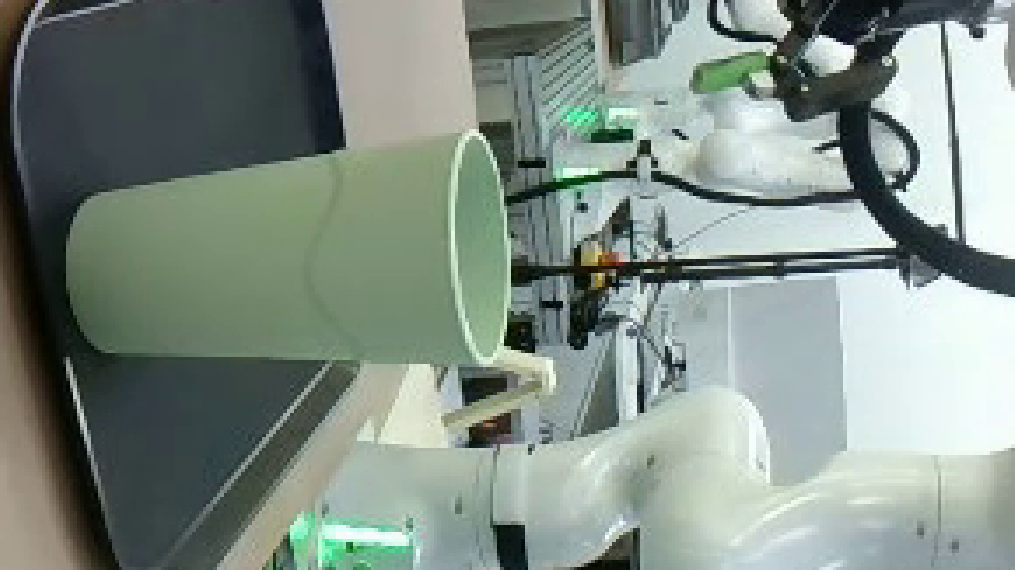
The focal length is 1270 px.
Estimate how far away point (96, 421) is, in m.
0.50
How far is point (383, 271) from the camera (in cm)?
41.7
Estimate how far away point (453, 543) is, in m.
1.04
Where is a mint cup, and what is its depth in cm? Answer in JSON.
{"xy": [369, 257], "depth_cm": 41.8}
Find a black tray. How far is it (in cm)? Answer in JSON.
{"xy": [190, 64], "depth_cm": 59.1}
